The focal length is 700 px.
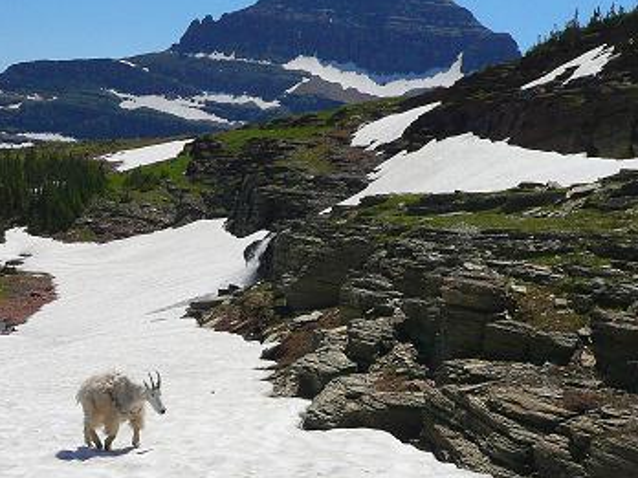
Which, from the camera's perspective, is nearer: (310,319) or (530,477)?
(530,477)

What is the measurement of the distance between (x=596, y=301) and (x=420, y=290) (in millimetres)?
8141

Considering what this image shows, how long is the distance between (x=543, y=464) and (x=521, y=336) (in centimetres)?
528

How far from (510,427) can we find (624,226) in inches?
648

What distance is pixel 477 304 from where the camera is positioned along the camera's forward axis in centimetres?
1982

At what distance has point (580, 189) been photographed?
36776 mm

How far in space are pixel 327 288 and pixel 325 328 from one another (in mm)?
6452

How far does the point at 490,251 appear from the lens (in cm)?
2706

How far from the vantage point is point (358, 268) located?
34247mm

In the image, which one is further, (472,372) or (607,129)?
(607,129)

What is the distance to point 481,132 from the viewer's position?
81.4m

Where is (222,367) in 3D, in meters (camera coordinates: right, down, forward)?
(-4.07, 5.41, 29.28)

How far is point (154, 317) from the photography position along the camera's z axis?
50103 mm

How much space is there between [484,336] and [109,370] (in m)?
9.93

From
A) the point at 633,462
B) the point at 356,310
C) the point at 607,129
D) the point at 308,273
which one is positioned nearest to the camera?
the point at 633,462

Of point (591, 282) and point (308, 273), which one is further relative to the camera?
point (308, 273)

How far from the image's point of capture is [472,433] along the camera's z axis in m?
15.2

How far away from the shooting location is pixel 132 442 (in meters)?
18.0

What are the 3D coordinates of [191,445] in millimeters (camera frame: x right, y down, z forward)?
(-3245, 5284, 17562)

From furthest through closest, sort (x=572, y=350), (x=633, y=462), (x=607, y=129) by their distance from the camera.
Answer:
1. (x=607, y=129)
2. (x=572, y=350)
3. (x=633, y=462)

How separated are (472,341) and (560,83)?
71.4m

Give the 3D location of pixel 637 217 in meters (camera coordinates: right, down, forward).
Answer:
(12.43, -0.83, 29.55)

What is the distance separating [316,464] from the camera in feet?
50.2
